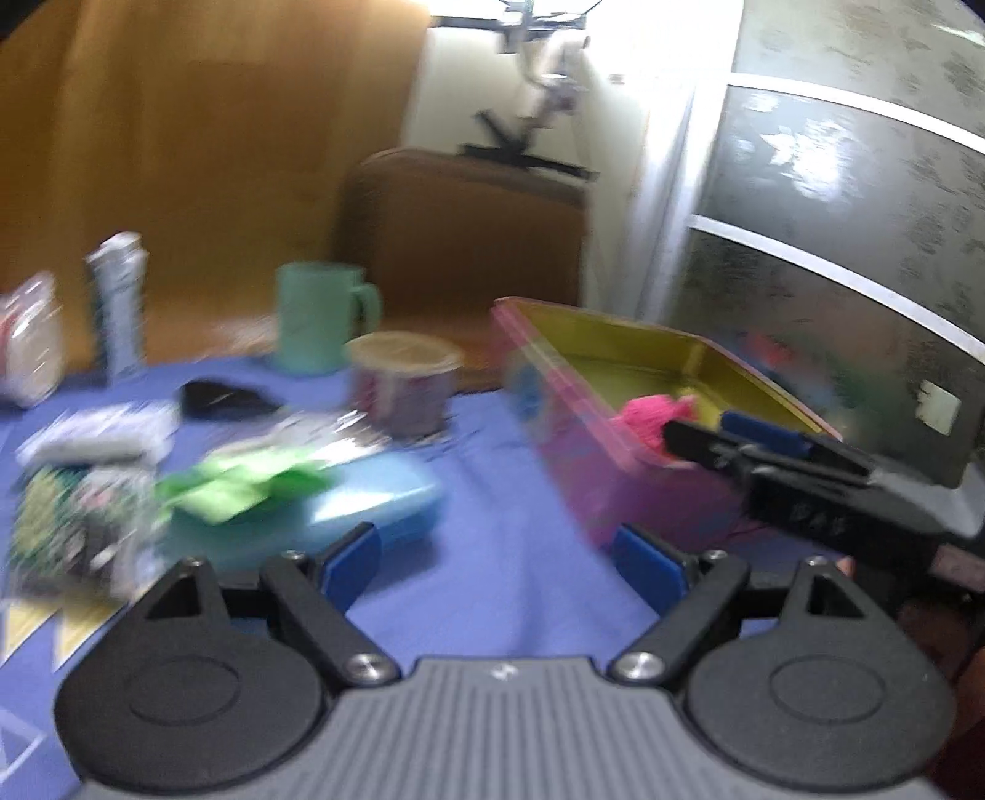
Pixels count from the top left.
Looking at the lidded cup and the mint mug, the camera sits closer to the lidded cup.
Along the camera's viewing axis, the white bottle is 287 mm out.
Of the black lid and the green cloth, the more remote from the camera is the black lid.
